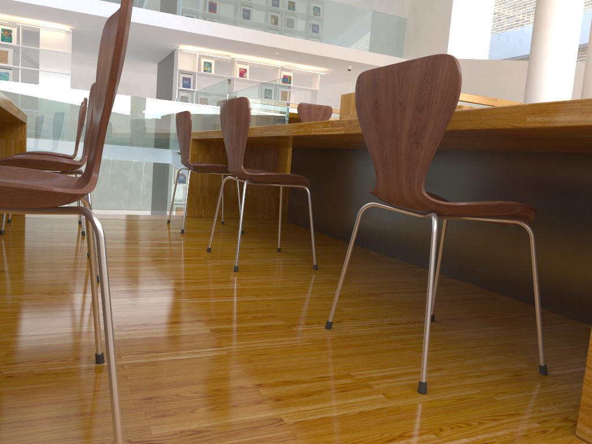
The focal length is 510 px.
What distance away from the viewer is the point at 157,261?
2125 mm

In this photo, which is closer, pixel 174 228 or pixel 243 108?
pixel 243 108

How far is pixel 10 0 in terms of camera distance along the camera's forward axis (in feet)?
23.0

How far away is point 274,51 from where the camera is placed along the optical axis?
351 inches

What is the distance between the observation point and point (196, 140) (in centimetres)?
365

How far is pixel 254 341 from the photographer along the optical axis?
128 cm

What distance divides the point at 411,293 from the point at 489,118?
93cm

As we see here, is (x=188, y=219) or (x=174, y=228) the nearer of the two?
(x=174, y=228)

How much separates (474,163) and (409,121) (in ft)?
3.71

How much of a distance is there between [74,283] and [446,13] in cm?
866

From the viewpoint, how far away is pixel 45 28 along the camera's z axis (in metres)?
8.18

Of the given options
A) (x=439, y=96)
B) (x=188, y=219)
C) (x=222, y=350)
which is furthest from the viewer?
(x=188, y=219)

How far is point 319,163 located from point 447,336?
6.92ft

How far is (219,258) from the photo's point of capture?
228 cm

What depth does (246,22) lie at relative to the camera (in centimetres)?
848

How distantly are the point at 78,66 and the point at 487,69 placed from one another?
30.5 feet

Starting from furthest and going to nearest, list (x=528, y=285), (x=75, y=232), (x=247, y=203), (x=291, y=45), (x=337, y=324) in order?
(x=291, y=45)
(x=247, y=203)
(x=75, y=232)
(x=528, y=285)
(x=337, y=324)

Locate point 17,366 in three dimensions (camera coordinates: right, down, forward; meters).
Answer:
(-0.56, 0.29, 1.04)

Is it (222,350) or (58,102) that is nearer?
(222,350)

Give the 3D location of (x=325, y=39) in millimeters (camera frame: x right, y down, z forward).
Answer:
(529, -3242, 9114)

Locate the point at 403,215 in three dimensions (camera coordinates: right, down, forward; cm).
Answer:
(54, -3, 258)

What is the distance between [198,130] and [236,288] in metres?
2.18

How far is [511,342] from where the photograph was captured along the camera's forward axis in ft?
4.70
